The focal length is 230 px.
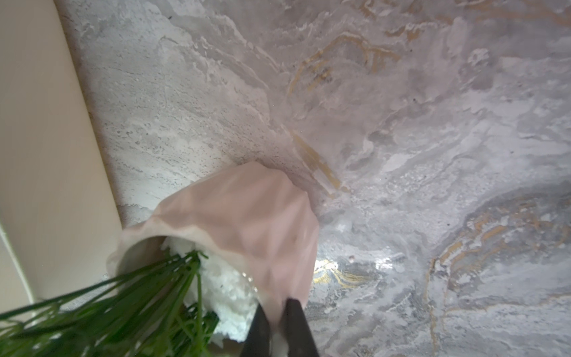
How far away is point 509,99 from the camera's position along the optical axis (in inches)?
5.16

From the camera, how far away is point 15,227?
0.117 metres

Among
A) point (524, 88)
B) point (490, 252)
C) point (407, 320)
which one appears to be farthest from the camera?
point (407, 320)

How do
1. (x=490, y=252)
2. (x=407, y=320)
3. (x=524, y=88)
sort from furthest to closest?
(x=407, y=320) > (x=490, y=252) > (x=524, y=88)

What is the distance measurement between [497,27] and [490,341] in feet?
0.625

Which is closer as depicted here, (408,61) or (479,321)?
(408,61)

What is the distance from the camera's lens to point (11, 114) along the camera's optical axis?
0.397ft

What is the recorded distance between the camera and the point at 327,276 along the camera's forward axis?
0.579 feet

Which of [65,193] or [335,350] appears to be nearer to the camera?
[65,193]

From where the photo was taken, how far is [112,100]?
0.170 m

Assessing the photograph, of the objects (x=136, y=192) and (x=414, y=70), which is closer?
(x=414, y=70)

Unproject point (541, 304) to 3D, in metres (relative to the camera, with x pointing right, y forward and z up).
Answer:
(0.167, 0.155, -0.077)

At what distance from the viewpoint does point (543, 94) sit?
128 mm

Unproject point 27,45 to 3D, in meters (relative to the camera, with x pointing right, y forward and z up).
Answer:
(-0.156, 0.132, 0.075)

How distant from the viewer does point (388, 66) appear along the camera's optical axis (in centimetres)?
13.6

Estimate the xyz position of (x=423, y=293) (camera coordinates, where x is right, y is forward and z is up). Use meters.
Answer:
(0.099, 0.167, -0.078)

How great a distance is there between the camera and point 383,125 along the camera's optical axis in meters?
0.144

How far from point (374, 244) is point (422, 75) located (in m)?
0.104

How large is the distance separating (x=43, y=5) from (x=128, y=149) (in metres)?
0.096

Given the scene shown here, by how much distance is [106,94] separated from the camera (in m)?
0.170

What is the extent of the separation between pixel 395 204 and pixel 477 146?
0.054 metres

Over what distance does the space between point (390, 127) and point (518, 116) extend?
0.065 m

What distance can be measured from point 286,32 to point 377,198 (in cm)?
11.4
